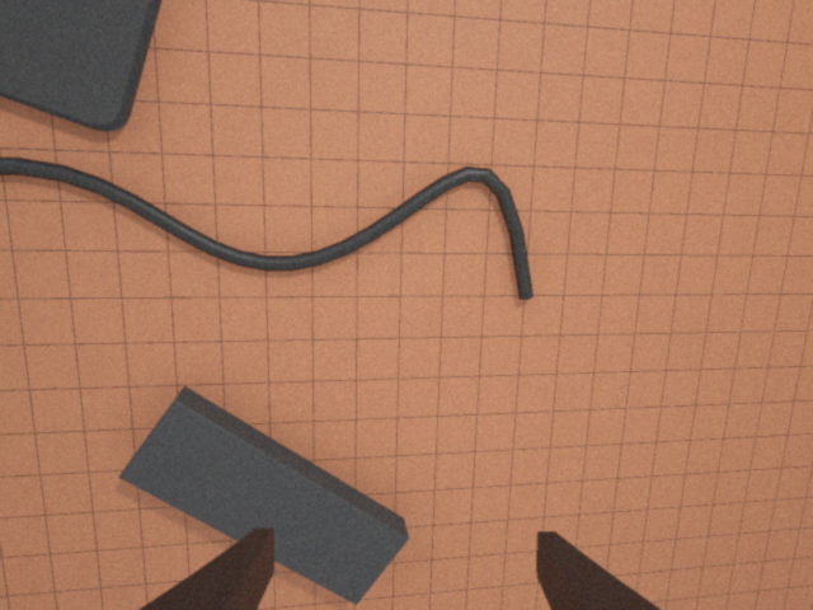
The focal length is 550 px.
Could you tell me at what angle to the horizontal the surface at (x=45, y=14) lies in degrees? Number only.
0

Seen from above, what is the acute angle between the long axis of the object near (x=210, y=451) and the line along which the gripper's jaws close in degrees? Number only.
37

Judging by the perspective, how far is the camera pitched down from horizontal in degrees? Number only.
74

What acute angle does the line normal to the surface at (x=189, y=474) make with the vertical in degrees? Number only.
0

